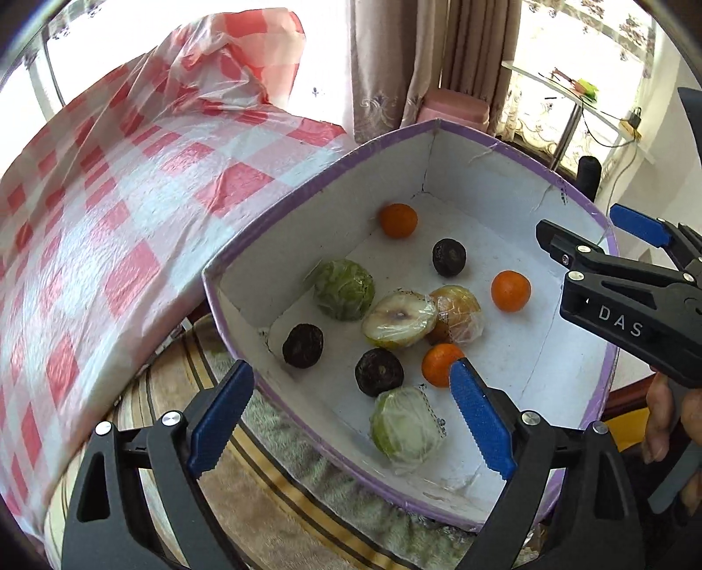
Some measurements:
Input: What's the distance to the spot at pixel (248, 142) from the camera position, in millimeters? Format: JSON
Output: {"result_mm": 237}
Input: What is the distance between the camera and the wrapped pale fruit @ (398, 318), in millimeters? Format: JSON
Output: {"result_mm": 224}
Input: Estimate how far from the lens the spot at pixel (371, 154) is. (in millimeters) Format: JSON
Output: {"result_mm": 227}
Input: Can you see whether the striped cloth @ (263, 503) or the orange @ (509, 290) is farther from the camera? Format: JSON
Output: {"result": "orange"}
